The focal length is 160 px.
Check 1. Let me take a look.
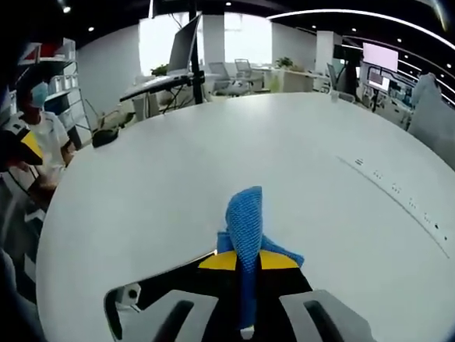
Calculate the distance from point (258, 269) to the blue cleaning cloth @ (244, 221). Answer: around 35 millimetres
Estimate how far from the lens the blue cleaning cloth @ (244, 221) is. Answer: around 108 millimetres
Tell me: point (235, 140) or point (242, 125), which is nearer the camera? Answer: point (235, 140)
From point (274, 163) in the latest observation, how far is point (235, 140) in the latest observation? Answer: around 96 millimetres
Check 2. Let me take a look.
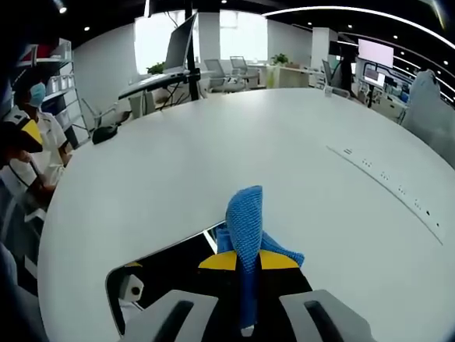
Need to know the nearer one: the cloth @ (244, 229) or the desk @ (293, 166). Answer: the cloth
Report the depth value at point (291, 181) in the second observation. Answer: around 196 millimetres
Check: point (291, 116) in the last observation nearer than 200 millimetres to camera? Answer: no
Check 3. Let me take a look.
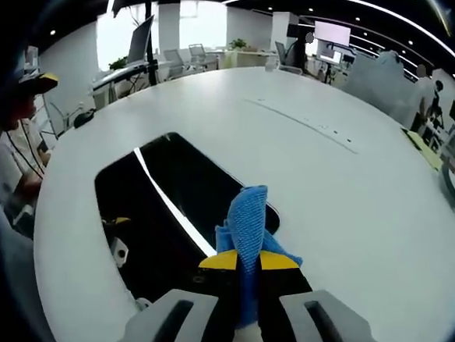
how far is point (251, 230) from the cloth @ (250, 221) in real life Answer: around 7 millimetres
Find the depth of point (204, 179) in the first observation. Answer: around 215 millimetres
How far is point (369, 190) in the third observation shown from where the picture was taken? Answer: around 170 millimetres
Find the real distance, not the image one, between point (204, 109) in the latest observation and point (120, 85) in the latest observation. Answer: around 3977 millimetres
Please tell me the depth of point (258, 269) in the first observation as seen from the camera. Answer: around 82 millimetres
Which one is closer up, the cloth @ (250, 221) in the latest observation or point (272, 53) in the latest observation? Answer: the cloth @ (250, 221) in the latest observation
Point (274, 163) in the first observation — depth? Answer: around 232 millimetres
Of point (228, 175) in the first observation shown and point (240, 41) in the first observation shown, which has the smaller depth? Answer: point (228, 175) in the first observation shown
